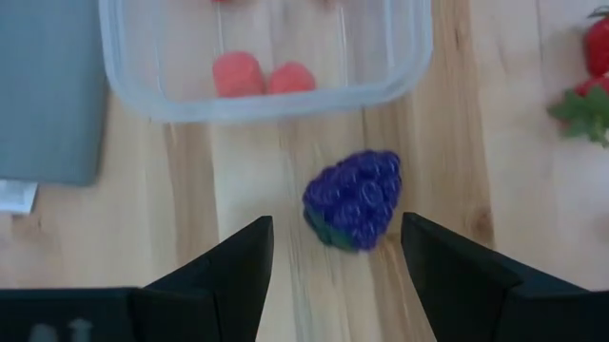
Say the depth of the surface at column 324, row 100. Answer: Its depth is about 11.3cm.
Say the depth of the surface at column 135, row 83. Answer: Its depth is about 11.4cm.
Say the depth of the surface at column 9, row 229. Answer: Its depth is about 19.5cm.
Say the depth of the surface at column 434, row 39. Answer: Its depth is about 20.1cm.
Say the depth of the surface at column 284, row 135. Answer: Its depth is about 19.8cm.
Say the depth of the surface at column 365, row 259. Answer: Its depth is about 19.5cm.
